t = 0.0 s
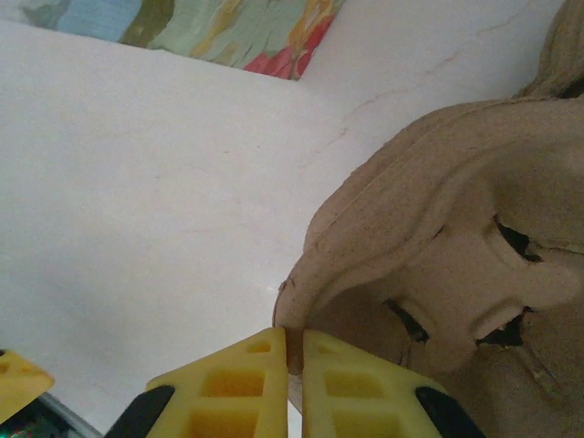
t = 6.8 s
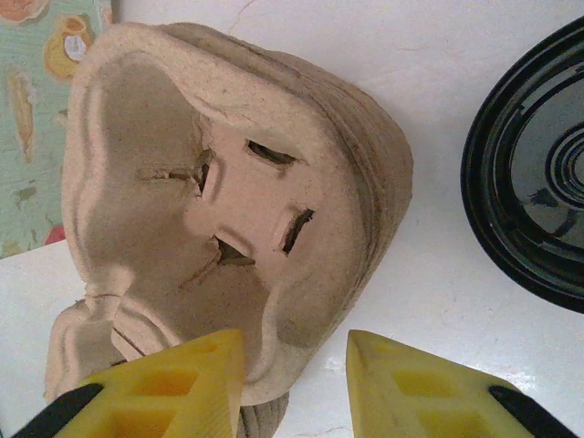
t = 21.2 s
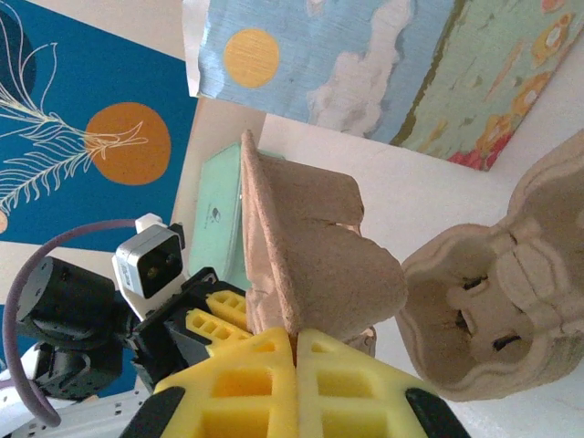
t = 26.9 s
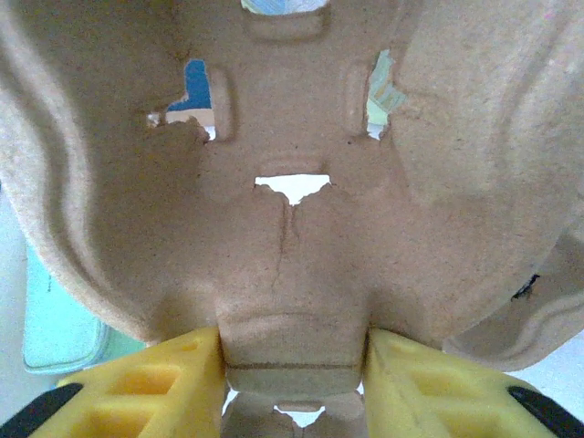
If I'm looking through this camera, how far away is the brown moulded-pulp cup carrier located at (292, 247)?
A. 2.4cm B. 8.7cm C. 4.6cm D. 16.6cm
B
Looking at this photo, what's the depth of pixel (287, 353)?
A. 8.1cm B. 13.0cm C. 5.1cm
A
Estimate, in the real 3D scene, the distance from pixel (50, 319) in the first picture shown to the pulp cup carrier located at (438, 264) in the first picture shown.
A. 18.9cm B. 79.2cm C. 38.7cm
C
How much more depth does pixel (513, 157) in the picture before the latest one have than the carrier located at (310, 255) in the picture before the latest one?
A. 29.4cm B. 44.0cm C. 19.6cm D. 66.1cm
C
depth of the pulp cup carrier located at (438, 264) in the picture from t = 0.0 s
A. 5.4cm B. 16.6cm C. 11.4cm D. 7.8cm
C
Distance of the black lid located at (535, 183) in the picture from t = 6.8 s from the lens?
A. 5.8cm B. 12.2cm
B
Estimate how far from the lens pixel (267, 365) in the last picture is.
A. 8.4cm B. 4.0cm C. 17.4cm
A
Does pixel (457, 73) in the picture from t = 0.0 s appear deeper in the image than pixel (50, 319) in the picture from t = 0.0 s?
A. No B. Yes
A
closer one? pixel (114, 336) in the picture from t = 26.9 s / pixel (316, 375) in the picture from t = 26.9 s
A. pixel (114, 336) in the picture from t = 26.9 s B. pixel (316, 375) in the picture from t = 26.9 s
B
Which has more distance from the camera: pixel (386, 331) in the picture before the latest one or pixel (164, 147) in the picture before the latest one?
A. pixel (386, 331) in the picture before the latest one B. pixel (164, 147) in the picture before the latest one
B
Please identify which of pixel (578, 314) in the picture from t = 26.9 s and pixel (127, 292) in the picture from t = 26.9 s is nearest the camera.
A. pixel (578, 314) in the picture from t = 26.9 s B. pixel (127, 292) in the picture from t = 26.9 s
B
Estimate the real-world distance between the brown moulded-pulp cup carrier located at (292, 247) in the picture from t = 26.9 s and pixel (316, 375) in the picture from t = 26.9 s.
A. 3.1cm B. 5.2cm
A
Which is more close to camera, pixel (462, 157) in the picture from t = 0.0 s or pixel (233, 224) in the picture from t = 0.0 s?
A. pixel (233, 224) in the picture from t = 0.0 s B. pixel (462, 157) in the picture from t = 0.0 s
B
